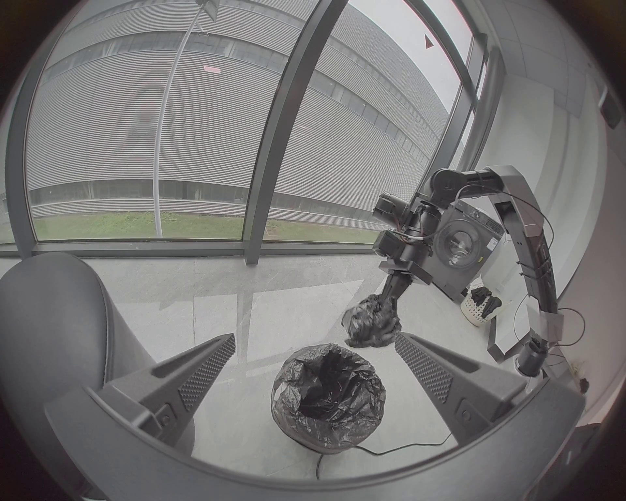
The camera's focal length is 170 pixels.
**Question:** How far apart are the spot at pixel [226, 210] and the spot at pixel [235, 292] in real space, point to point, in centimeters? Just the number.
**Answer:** 41.6

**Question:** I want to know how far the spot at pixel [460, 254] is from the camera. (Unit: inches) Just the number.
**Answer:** 48.6

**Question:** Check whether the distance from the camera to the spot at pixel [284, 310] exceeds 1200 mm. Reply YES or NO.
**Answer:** NO

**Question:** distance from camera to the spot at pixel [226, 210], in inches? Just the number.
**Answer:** 31.4

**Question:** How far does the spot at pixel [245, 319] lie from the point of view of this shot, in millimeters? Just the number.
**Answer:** 610

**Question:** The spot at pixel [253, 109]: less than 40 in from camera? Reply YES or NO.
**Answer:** YES

